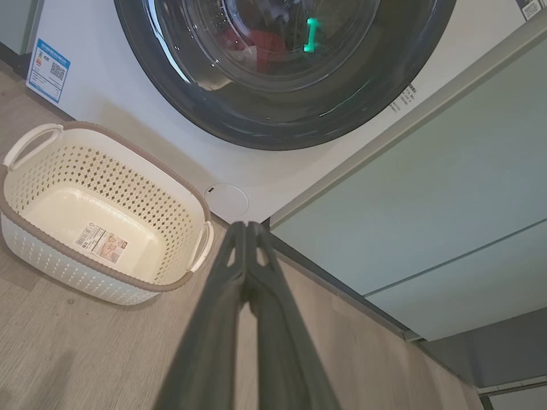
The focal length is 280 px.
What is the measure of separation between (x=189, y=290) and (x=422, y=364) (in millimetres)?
1039

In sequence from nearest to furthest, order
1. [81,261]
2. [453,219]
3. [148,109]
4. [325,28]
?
[81,261], [325,28], [148,109], [453,219]

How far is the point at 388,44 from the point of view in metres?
0.404

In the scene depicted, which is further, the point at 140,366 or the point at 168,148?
the point at 168,148

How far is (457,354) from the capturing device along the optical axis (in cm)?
116.7

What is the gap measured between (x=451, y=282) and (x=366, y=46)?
2.394 ft

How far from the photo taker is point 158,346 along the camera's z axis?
0.484 m

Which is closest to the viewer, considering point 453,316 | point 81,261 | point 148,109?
point 81,261

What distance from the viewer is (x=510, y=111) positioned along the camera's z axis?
0.485 m

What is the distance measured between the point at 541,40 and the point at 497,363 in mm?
1293

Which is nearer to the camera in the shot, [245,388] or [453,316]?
[245,388]

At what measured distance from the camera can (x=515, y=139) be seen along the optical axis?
520mm

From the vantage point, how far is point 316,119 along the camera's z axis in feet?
1.569

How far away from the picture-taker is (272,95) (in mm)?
478

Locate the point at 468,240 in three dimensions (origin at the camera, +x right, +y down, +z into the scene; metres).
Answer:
(0.475, 0.086, 0.712)

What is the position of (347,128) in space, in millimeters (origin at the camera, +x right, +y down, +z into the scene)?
(125, -129, 483)

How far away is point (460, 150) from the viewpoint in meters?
0.542

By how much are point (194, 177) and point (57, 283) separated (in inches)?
13.22

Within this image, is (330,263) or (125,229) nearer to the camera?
(125,229)

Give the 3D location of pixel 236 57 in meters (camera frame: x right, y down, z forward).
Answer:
(-0.065, -0.257, 0.475)

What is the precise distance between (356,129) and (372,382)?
0.761 metres

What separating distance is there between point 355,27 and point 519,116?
33.2cm

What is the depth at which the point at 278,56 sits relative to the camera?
1.532ft
